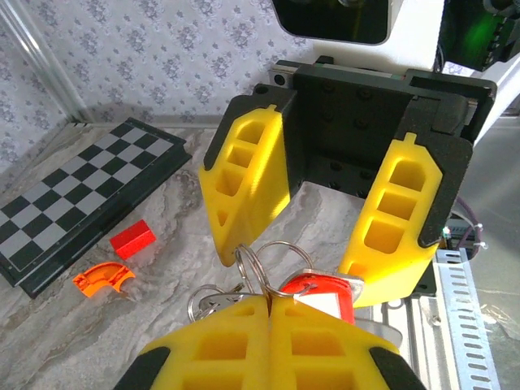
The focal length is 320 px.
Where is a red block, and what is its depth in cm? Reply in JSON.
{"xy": [134, 239], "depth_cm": 49.0}
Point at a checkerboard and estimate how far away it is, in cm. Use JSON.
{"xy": [100, 184], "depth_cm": 56.4}
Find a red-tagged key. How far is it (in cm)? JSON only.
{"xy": [331, 296], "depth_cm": 8.9}
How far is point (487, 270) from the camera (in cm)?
42.0
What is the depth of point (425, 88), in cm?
12.2
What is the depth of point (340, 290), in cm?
9.0
